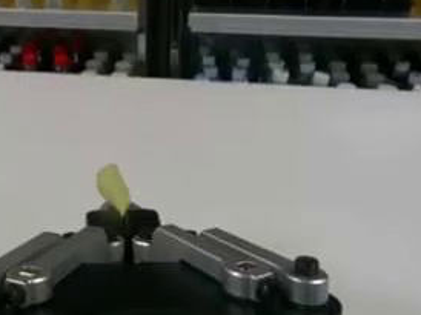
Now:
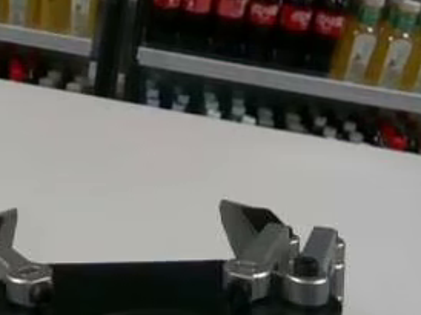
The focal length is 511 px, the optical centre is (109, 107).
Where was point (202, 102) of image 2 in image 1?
[264, 63]
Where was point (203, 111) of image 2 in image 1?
[267, 73]
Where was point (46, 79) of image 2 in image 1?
[93, 61]
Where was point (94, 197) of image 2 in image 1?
[172, 206]
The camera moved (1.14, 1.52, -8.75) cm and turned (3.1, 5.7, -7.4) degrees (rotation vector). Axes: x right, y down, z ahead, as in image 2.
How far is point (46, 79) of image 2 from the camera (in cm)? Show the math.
Match in image 1: (93, 61)
Lens distortion: small
With the camera's turn undone = (93, 61) rotated by (-3.1, -5.7, 7.4) degrees = (46, 83)
Disparity in y = 83 - 79 = 4 px, too small to triangulate
Estimated depth ≈ 130.1 cm
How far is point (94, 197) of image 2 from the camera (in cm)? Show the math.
Match in image 1: (172, 206)
Lens distortion: small
With the camera's turn undone = (172, 206) rotated by (-3.1, -5.7, 7.4) degrees = (106, 238)
Disparity in y = 238 - 197 = 41 px
Pixels from centre = 238 - 107 = 131 px
Depth = (focal length * move down - pixels from centre * move ahead) / disparity = (511 * 1.52 - 131 * (-8.75)) / 41 = (776.72 - (-1146.25)) / 41 = 1922.97 / 41 = 46.9 cm
